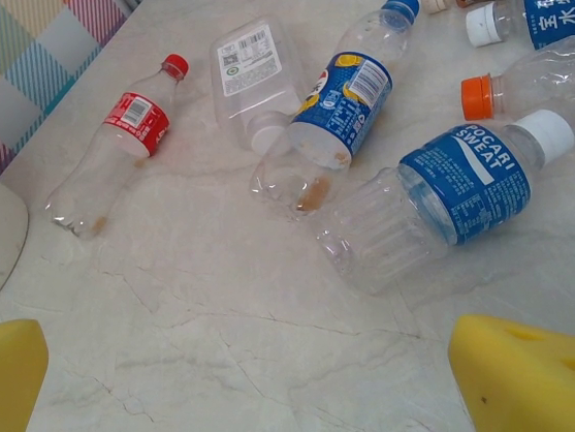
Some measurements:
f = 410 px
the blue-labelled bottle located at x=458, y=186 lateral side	right
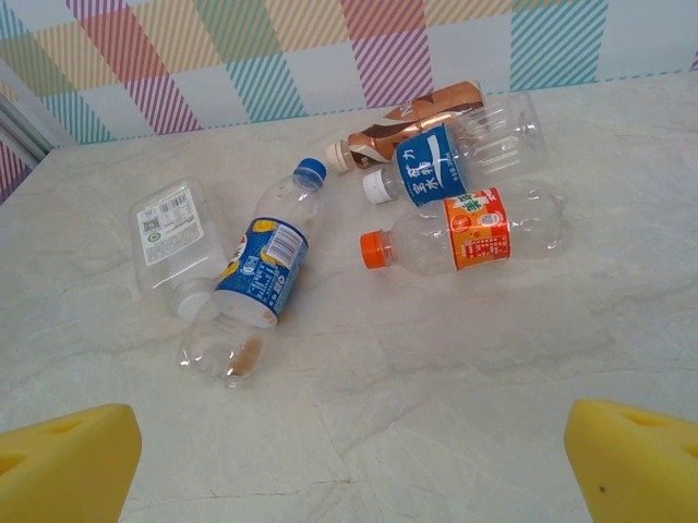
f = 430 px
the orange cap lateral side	right
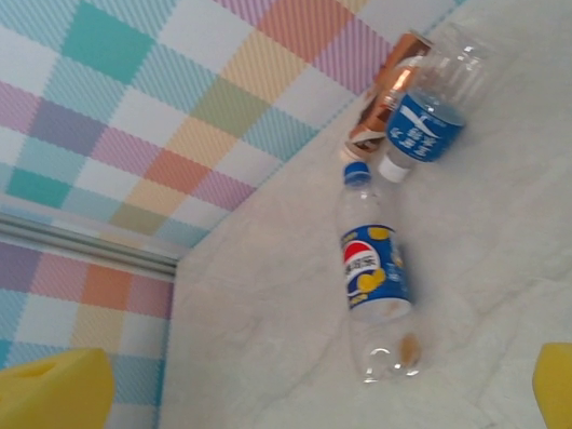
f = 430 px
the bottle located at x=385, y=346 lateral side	right
